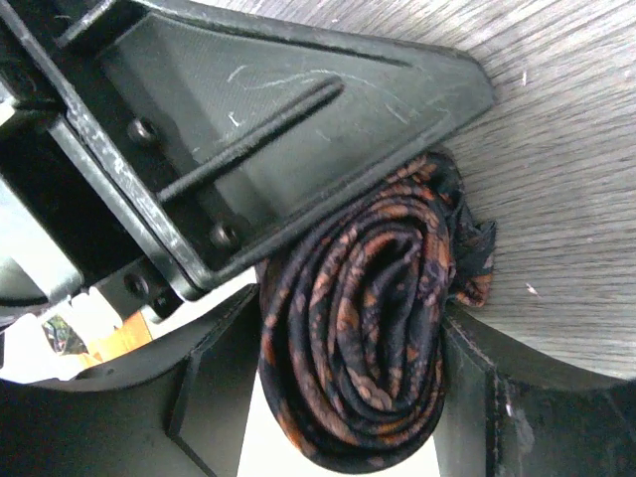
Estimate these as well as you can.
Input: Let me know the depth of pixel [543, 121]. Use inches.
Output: 3.4 inches
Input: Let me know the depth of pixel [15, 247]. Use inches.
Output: 3.5 inches
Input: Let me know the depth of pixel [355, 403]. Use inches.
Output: 4.2 inches
